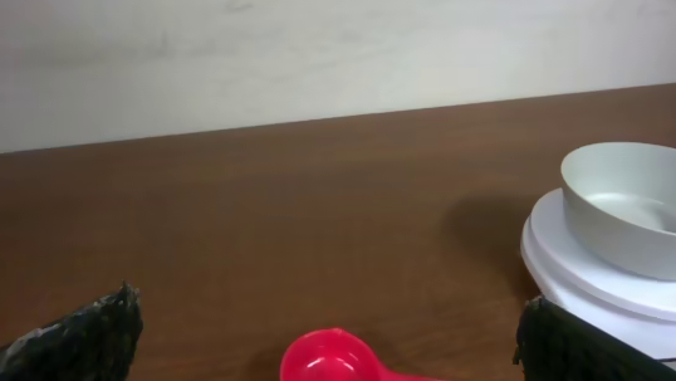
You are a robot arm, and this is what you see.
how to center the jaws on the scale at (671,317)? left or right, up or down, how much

20.9 cm to the right; 11.8 cm down.

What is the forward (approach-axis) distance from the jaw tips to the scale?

11.6 cm.

